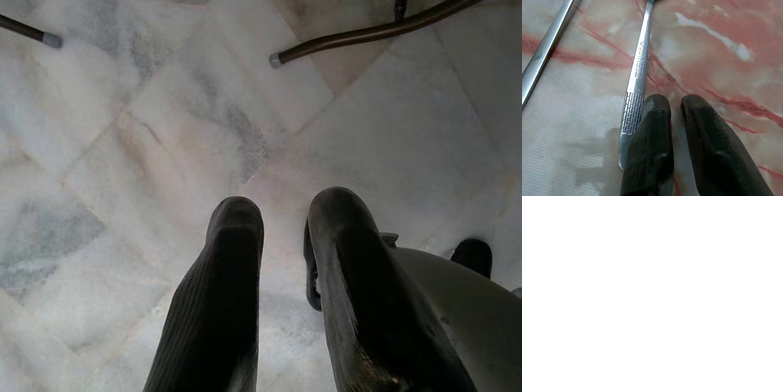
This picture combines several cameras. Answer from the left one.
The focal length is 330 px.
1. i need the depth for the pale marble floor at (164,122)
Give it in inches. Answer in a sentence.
The range from the camera to the pale marble floor at (164,122) is 26.3 inches.
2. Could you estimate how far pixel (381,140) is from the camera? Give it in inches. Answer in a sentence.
By my estimate, pixel (381,140) is 25.6 inches from the camera.
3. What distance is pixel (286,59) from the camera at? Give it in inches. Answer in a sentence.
The distance from the camera to pixel (286,59) comes out to 24.7 inches.
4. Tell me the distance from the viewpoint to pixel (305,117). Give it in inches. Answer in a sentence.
The z-distance from the camera to pixel (305,117) is 25.8 inches.
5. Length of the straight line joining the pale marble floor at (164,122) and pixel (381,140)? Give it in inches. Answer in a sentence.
The distance from the pale marble floor at (164,122) to pixel (381,140) is 16.6 inches.
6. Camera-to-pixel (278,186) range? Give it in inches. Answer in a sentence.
Pixel (278,186) lies at roughly 26.1 inches from the camera.
